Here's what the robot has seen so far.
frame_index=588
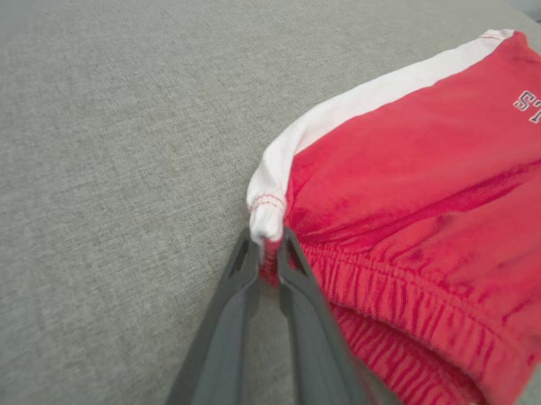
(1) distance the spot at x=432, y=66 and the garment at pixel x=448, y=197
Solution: 5.3 inches
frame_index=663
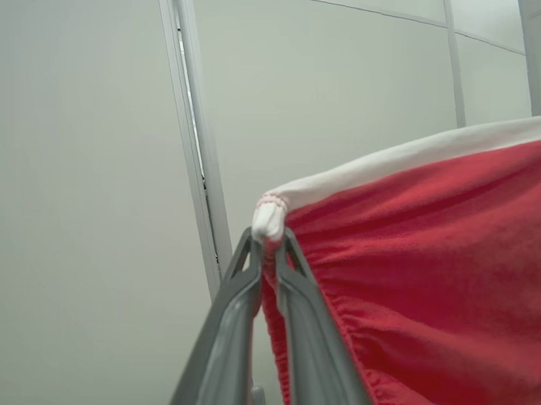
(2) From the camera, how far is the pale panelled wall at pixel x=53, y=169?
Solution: 20.1 inches
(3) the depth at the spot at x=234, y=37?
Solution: 26.4 inches
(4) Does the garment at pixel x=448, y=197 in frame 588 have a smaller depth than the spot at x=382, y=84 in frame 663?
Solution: yes
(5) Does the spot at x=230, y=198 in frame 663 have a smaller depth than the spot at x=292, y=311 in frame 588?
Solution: no
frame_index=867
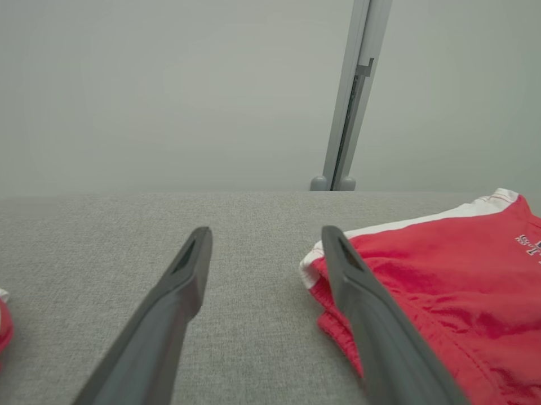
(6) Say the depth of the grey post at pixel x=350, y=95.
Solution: 24.1 inches
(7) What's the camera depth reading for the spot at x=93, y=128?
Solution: 22.8 inches
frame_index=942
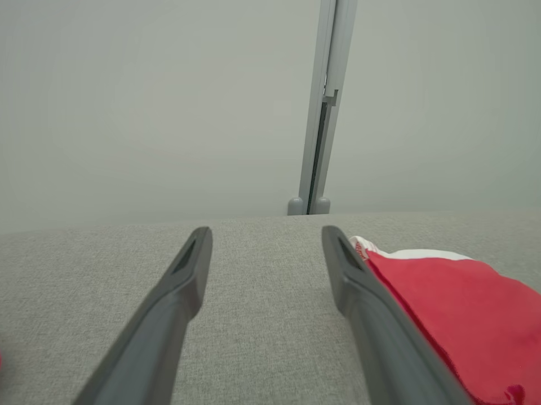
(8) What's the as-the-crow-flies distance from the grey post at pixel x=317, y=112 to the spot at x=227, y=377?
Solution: 22.8 inches
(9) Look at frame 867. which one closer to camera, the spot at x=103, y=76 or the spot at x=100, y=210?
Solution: the spot at x=100, y=210
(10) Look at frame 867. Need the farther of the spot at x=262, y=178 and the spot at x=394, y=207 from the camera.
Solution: the spot at x=262, y=178
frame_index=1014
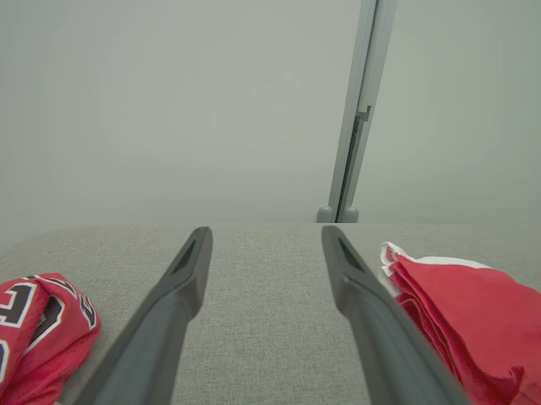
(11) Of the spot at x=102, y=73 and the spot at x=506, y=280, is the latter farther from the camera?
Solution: no
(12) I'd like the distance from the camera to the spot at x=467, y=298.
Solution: 8.1 inches
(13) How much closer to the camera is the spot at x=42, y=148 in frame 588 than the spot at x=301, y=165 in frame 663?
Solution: 25.3 inches
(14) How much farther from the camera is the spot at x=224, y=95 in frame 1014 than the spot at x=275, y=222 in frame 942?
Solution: 9.8 inches
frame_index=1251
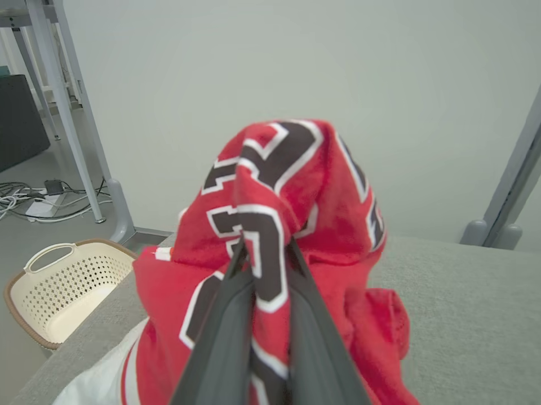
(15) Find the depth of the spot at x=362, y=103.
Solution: 22.2 inches
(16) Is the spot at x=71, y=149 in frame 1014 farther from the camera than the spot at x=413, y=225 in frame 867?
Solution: yes
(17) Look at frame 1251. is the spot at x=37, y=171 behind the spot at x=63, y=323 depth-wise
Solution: yes
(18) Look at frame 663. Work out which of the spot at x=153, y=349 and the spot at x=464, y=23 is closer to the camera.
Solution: the spot at x=153, y=349
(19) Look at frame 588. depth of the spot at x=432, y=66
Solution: 8.2 inches
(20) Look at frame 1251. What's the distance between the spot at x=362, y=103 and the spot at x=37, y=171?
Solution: 71.2 inches
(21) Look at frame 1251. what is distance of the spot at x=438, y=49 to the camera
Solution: 19.3 inches
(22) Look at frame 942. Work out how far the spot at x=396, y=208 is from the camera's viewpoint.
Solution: 31.1 inches
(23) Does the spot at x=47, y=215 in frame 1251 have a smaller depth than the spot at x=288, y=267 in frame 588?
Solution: no
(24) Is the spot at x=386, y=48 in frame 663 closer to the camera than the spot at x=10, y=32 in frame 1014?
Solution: no
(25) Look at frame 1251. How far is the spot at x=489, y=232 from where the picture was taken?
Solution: 24.9 inches
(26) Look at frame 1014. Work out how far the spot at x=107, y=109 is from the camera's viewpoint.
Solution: 24.3 inches
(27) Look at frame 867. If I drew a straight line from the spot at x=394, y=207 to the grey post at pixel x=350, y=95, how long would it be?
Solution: 15.0 inches
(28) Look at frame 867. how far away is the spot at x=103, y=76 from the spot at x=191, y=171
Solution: 9.7 inches
